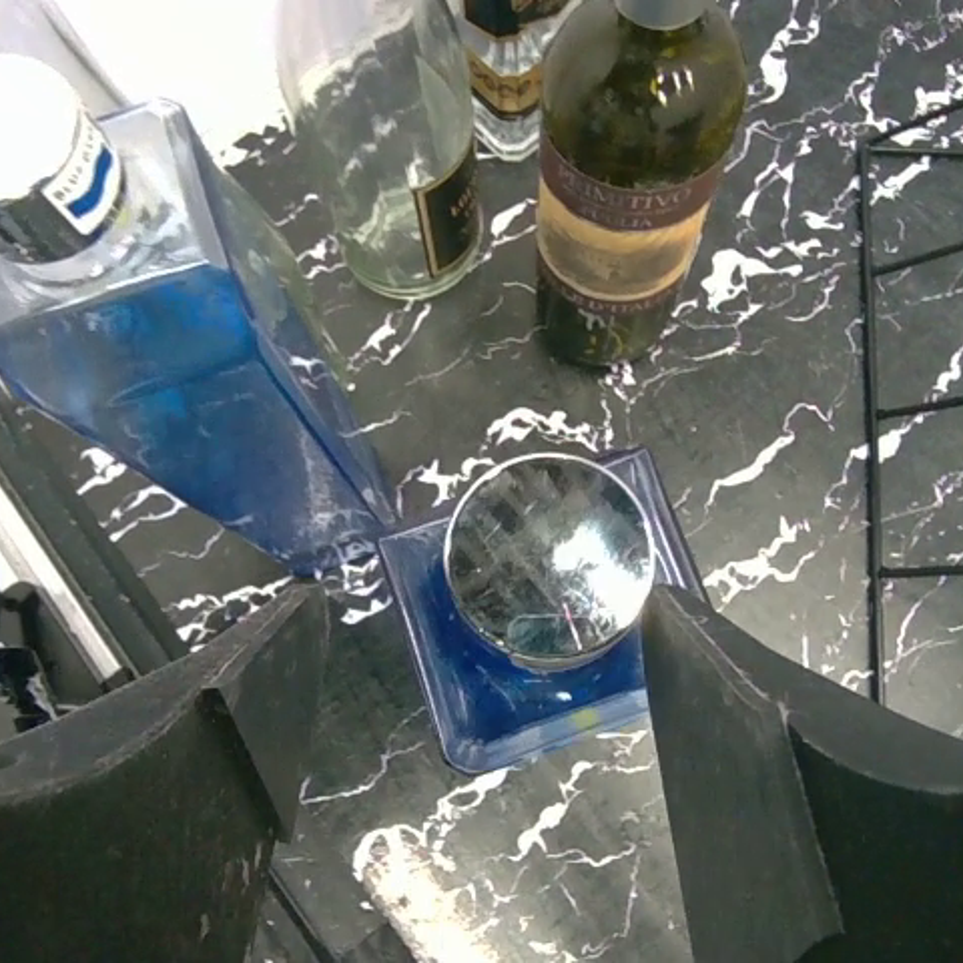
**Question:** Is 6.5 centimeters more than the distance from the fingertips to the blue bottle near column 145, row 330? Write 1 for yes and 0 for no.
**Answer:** 0

